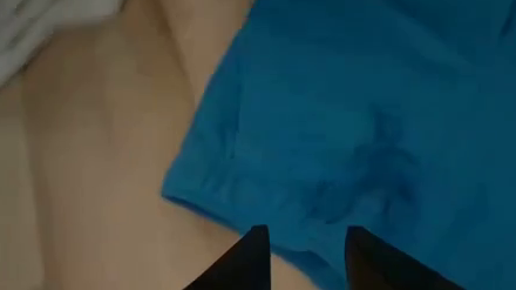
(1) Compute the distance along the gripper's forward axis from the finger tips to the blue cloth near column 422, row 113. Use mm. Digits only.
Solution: 125
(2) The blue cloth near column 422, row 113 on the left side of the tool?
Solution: no
